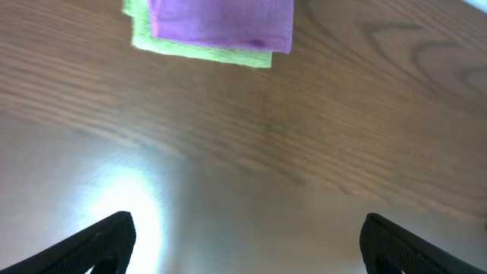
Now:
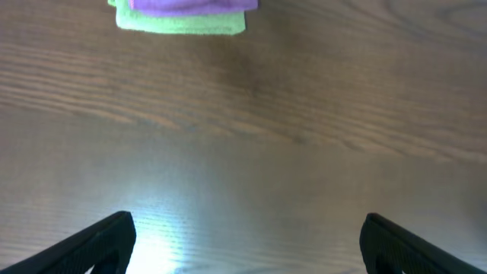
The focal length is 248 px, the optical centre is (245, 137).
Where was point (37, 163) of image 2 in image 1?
[32, 177]
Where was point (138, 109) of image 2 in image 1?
[145, 133]
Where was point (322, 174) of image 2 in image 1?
[313, 214]
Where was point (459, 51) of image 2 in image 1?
[467, 113]
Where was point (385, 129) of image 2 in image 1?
[379, 179]
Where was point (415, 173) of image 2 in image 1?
[395, 221]
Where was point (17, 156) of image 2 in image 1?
[11, 168]
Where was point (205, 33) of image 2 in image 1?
[226, 61]
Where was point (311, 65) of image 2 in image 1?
[327, 109]
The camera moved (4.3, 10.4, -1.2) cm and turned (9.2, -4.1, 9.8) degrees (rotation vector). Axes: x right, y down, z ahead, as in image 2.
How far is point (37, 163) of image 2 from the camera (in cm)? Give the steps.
In image 1: (32, 177)
Lens distortion: small
Without the rotation = (32, 177) rotated by (-9.2, 4.1, -9.8) degrees = (64, 250)
Parallax in y = 250 - 163 = 87 px
Pixels from centre = 250 - 137 = 113 px
Depth = (focal length * move down - pixels from centre * move ahead) / parallax = (248 * 10.4 - 113 * (-1.2)) / 87 = (2579.2 - (-135.6)) / 87 = 2714.8 / 87 = 31.2 cm
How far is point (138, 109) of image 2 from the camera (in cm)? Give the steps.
In image 1: (145, 133)
Lens distortion: small
Without the rotation = (145, 133) rotated by (-9.2, 4.1, -9.8) degrees = (168, 188)
Parallax in y = 188 - 109 = 79 px
Pixels from centre = 188 - 137 = 51 px
Depth = (focal length * move down - pixels from centre * move ahead) / parallax = (248 * 10.4 - 51 * (-1.2)) / 79 = (2579.2 - (-61.2)) / 79 = 2640.4 / 79 = 33.4 cm
